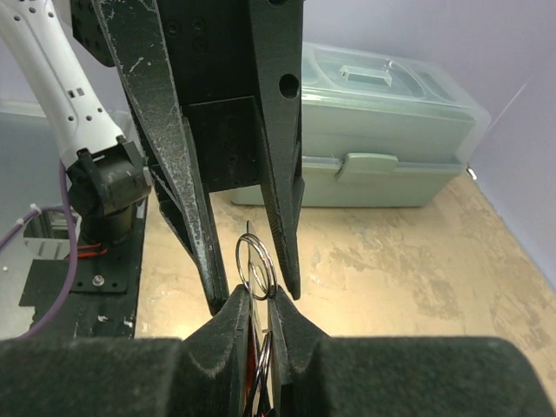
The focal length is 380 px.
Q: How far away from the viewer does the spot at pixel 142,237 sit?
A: 53.2 centimetres.
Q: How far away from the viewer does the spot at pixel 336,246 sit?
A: 62.1 centimetres.
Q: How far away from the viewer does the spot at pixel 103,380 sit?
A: 3.1 centimetres.
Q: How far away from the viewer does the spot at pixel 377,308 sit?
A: 55.4 centimetres.
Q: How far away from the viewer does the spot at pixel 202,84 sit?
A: 16.1 centimetres.
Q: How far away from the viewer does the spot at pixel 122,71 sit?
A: 13.2 centimetres.
